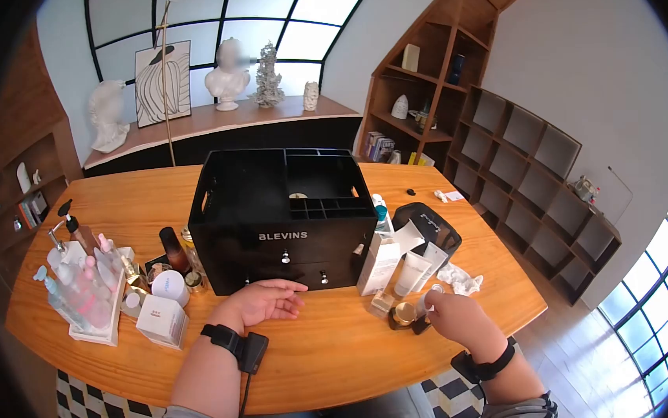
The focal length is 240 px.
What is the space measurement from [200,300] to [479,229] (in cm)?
83.9

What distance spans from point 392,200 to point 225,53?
2058mm

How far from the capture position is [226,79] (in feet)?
6.17

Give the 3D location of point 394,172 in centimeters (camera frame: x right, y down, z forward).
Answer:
(23.6, -14.4, 92.2)

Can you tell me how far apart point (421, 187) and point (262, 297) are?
695 mm

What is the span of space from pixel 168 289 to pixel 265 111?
206.6 centimetres

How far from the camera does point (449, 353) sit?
0.38 m

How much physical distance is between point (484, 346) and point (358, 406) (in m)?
0.30

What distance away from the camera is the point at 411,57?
1705 mm

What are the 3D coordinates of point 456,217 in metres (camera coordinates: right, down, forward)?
(0.419, 0.029, 0.753)

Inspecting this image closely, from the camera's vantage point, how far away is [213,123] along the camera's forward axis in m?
2.02

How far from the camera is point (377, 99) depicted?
217.7 centimetres

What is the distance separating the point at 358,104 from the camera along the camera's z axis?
227.0 centimetres

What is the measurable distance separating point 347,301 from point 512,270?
52.7 centimetres

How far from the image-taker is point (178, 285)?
37.0cm

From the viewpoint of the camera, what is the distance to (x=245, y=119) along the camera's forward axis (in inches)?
77.55

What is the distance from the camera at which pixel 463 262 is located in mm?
597

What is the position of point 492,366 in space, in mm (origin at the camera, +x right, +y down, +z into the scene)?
(241, 243, 251)
